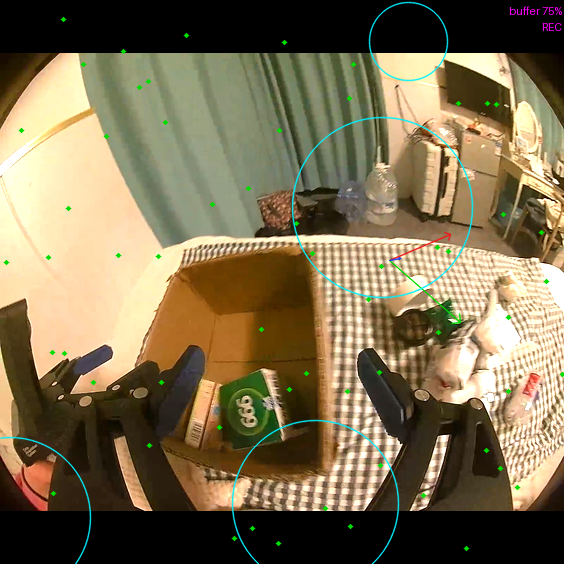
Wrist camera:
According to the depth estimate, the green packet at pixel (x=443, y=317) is 27 cm from the camera.
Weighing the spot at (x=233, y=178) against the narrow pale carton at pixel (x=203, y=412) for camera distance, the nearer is the narrow pale carton at pixel (x=203, y=412).
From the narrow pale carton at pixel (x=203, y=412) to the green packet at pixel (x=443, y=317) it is 38 cm.
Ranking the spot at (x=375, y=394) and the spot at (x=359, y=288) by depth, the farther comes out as the spot at (x=359, y=288).
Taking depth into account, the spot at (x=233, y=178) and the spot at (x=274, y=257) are 92 cm apart.
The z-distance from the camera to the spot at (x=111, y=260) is 43 cm.
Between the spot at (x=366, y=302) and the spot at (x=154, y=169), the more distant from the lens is the spot at (x=154, y=169).
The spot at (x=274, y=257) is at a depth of 28 cm.
